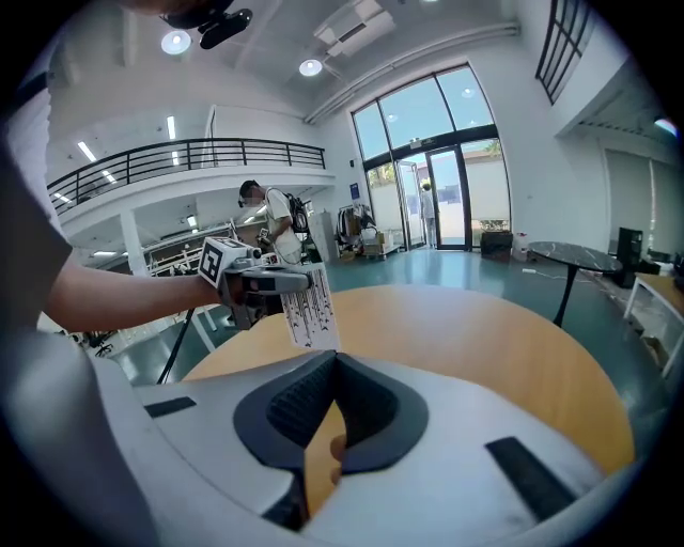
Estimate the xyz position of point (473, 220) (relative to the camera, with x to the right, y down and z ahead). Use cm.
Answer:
(267.7, -105.4, 257.2)

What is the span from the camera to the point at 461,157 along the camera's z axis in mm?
2275

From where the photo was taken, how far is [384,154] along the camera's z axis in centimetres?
322.8

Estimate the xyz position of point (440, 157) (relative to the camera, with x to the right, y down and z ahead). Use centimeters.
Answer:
(206.6, -235.3, 253.6)

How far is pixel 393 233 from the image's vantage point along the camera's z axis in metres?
3.883

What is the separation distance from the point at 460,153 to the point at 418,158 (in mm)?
875

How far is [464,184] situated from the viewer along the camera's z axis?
2.450 metres

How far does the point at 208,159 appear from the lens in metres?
2.349

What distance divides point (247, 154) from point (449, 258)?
15.309ft

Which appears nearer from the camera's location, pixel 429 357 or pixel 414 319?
pixel 429 357

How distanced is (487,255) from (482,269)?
0.680 m

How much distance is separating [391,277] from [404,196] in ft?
6.999

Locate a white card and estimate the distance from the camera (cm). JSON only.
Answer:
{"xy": [310, 308], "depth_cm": 22.6}

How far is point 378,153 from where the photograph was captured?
3311mm

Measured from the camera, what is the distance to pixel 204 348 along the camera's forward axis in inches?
65.42

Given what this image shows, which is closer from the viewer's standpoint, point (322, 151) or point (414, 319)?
point (414, 319)

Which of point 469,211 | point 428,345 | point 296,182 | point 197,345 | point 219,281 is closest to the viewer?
point 219,281

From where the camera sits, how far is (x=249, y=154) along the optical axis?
2792 mm

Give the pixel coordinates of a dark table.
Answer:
(577, 256)
